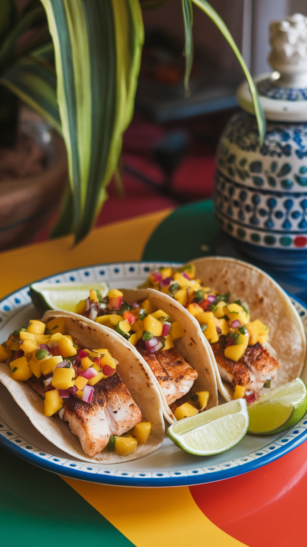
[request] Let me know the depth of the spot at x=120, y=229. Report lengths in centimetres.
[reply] around 86.3 cm
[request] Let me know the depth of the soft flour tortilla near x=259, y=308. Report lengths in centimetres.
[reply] around 65.6 cm
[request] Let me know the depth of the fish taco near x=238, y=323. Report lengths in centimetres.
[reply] around 60.2 cm
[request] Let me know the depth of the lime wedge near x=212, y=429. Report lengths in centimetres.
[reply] around 52.2 cm
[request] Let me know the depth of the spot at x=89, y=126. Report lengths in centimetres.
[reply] around 72.9 cm
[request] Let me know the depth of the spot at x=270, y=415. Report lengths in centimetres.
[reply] around 53.8 cm
